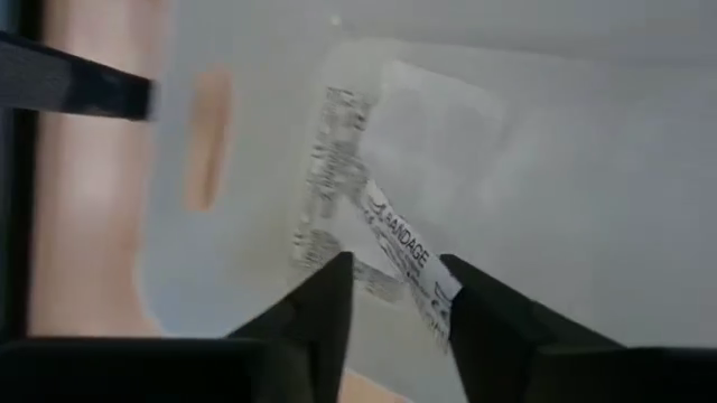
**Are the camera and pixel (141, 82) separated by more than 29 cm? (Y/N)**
N

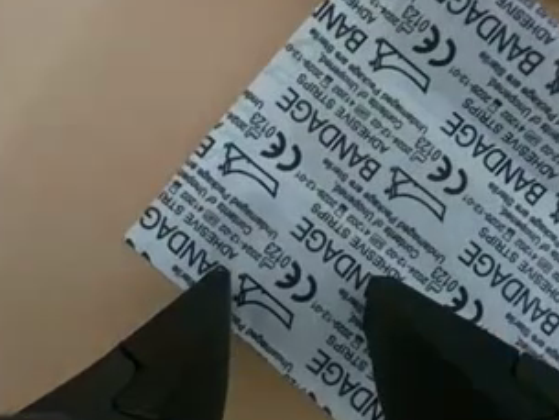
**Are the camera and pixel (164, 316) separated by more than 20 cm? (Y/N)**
N

